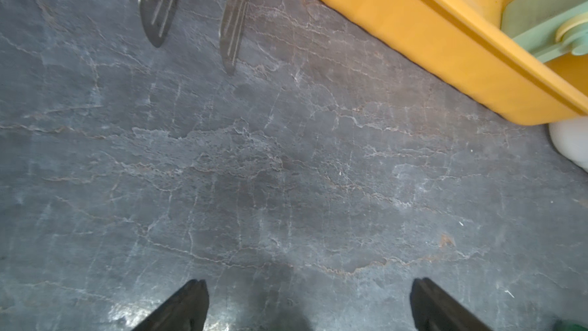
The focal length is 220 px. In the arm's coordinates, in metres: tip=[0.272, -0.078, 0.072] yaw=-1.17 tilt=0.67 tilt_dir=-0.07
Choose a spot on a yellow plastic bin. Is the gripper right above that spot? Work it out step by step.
Yellow plastic bin: at (431, 8)
Spot straight below the gripper: (276, 249)
Gap right in the image ≈ 0.087 m
Gap up in the image ≈ 0.149 m
Image right, in the arm's axes = (cos(yaw), sin(yaw)) = (cos(-1.17), sin(-1.17)) = (0.390, -0.921)
Image up, in the arm's axes = (-sin(yaw), cos(yaw)) = (0.921, 0.390)
Move = gap right × image right + gap up × image up = 0.087 × (0.390, -0.921) + 0.149 × (0.921, 0.390) = (0.171, -0.022) m
Goal = tip + move = (0.272, -0.078) + (0.171, -0.022) = (0.443, -0.100) m
Length of the move = √(0.171² + (-0.022)²) = 0.172 m
Lined up (within 0.02 m)? 0.172 ≥ 0.02, so no
